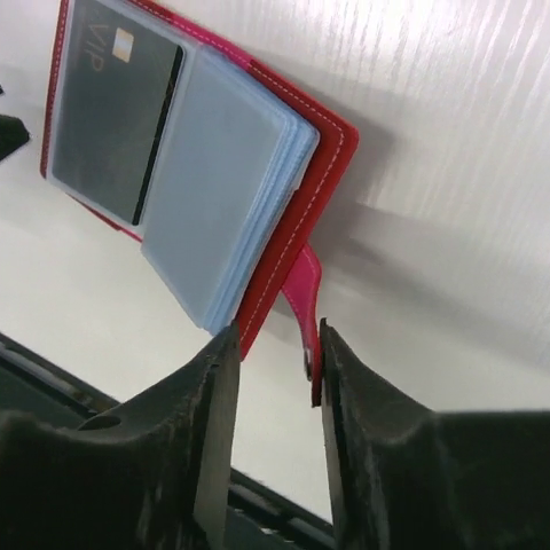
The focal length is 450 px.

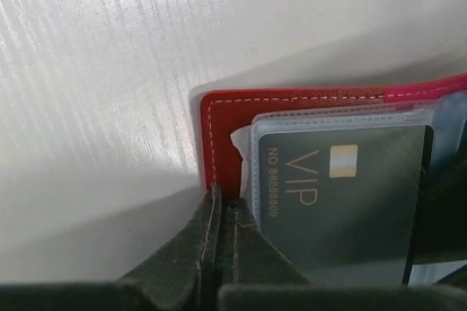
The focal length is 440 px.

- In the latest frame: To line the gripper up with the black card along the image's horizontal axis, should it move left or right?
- Right
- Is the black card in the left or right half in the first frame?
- Left
